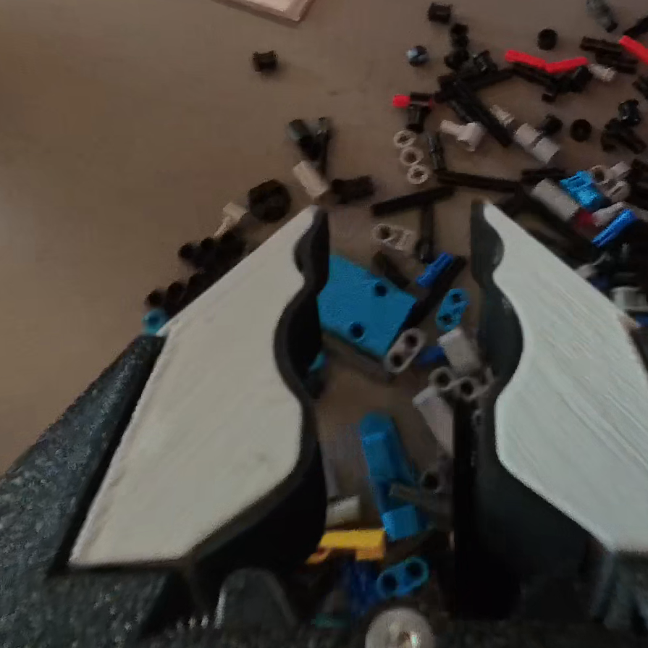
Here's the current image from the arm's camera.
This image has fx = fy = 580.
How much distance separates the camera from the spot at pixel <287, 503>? It's roughly 2.9 inches from the lens.
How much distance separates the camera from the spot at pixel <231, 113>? It's roughly 9.3 inches from the lens.
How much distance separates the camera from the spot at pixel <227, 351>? It's roughly 3.7 inches from the lens.
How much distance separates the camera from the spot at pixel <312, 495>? It's roughly 3.0 inches from the lens.
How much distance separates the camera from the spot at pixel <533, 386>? It's roughly 3.2 inches from the lens.
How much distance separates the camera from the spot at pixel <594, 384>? It's roughly 3.1 inches from the lens.
